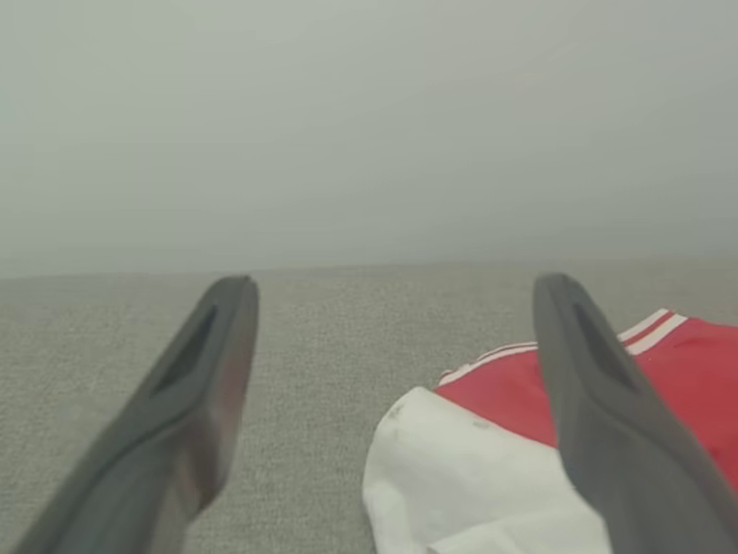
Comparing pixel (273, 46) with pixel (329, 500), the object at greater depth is pixel (273, 46).
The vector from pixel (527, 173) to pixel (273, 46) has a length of 25.9 cm.
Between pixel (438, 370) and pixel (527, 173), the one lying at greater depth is pixel (527, 173).
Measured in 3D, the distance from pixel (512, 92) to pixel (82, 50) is 36.6 cm.
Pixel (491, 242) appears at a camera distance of 69.0 cm.
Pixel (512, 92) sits 61.7 cm from the camera.
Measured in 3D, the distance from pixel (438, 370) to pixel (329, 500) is 9.9 cm.
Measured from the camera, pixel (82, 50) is 58.0 cm away.
